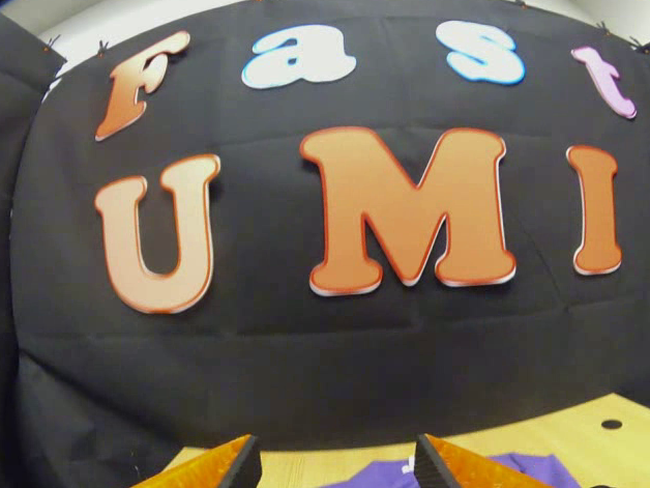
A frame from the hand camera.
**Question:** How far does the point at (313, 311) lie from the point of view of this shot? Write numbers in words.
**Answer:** Twenty-two inches

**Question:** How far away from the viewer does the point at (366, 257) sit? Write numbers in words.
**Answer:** Twenty-two inches

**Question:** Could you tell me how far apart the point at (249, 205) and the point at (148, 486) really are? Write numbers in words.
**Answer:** Twenty-one inches

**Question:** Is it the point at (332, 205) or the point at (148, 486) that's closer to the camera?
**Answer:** The point at (148, 486)

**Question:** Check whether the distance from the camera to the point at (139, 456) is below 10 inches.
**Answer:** No

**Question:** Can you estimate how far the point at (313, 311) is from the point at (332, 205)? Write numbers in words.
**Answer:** Eight inches

